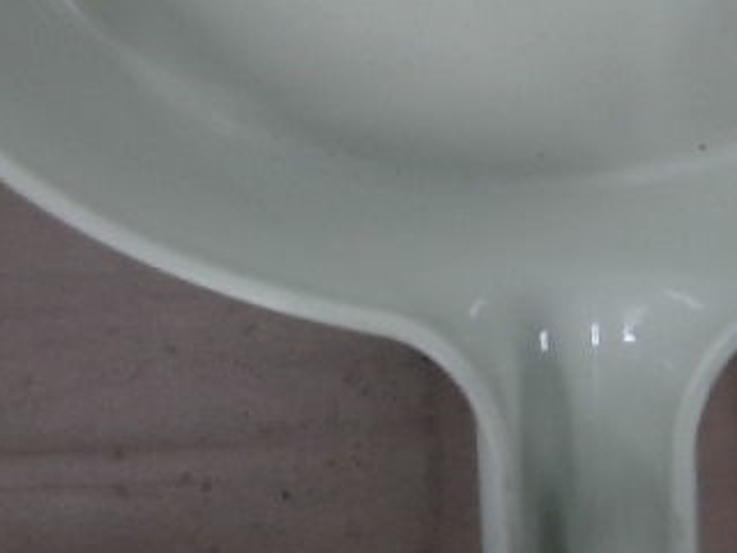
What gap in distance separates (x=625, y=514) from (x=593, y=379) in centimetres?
2.0

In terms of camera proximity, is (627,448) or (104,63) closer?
(627,448)

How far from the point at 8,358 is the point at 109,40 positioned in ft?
0.453

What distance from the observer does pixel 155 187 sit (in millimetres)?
179

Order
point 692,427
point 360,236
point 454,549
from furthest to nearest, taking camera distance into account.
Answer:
point 454,549, point 360,236, point 692,427

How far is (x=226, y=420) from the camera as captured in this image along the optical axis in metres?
0.309

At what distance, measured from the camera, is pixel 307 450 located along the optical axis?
30.8 centimetres

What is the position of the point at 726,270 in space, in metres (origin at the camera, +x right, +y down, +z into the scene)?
(0.056, -0.001, 0.162)

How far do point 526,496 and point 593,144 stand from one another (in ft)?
0.263

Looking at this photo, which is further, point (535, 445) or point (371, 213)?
point (371, 213)

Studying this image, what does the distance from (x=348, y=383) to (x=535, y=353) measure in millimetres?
151

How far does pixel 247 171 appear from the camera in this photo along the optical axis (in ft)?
0.643

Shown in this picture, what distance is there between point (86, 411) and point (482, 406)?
7.38 inches

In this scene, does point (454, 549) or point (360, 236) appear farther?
point (454, 549)

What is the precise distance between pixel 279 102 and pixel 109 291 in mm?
122

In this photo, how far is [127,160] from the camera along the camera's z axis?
0.182 metres

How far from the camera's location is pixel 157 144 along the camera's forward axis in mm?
191

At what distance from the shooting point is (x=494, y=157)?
20.4cm

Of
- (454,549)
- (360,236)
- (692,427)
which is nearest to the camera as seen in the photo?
(692,427)

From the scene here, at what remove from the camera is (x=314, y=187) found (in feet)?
0.645

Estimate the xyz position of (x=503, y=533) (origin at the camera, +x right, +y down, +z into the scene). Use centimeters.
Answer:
(1.8, 3.5, 14.6)

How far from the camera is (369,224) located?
18.9 centimetres

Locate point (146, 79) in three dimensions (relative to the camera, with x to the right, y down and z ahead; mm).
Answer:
(-40, -36, 203)
